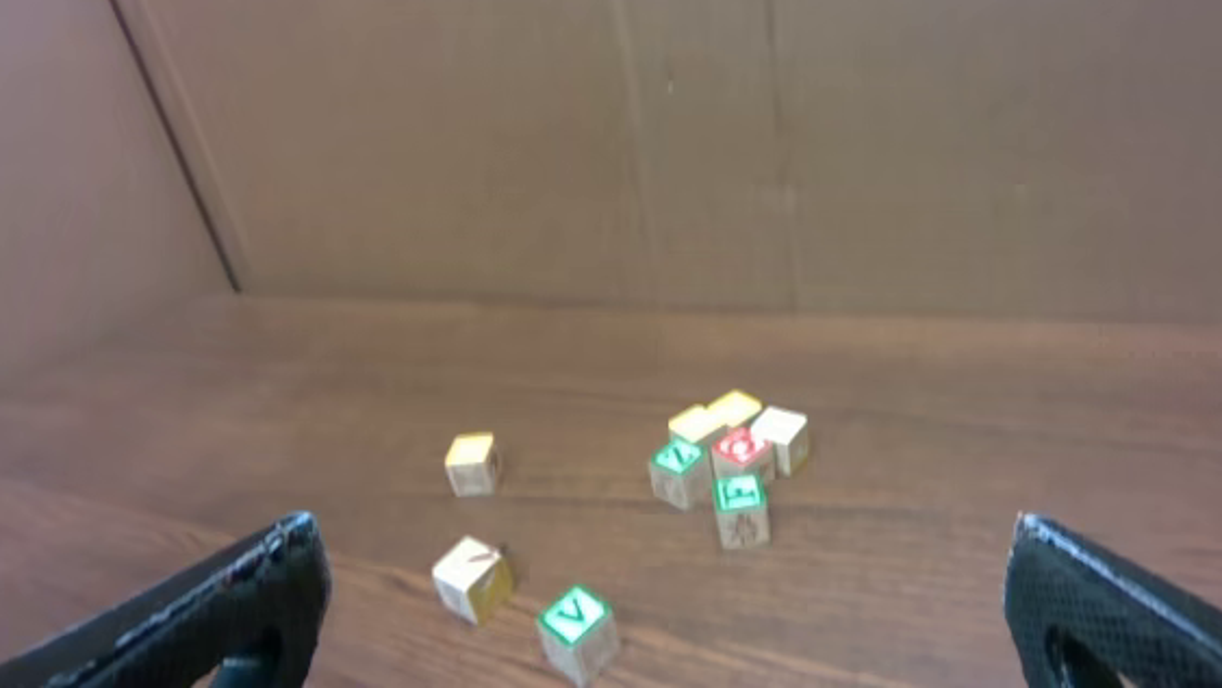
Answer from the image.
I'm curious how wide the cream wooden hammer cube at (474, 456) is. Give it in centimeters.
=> 3.6cm
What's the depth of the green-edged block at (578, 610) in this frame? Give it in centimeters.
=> 36.5cm
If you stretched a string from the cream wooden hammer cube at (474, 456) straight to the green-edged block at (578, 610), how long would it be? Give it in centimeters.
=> 17.5cm
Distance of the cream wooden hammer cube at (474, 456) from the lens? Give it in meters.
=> 0.506m
